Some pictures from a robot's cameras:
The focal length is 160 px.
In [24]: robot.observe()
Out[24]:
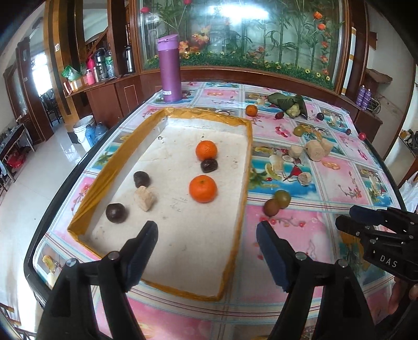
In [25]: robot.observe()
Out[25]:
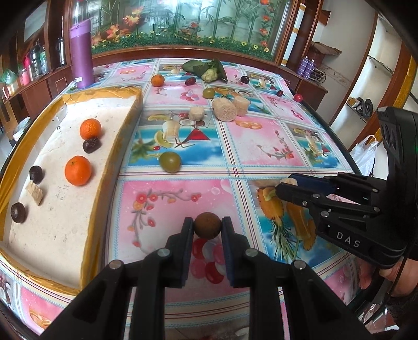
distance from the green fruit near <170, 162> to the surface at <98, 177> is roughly 9.0 centimeters
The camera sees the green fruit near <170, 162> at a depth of 16.7 centimeters.
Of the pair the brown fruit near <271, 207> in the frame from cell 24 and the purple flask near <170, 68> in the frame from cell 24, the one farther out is the purple flask.
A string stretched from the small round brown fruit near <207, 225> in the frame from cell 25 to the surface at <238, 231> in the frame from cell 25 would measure 5.6 centimeters.
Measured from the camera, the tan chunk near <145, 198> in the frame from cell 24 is 18.4 centimeters away.
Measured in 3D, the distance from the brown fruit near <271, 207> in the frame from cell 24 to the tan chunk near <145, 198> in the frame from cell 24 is 15.3 centimeters.
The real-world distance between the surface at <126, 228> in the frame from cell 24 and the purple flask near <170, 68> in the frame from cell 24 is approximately 43.1 centimeters.
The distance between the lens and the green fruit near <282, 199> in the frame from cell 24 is 19.0 centimeters.
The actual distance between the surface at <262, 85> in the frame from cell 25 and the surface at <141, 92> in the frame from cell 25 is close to 40.1 centimeters.
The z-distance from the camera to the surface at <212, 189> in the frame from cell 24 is 19.4 centimeters.
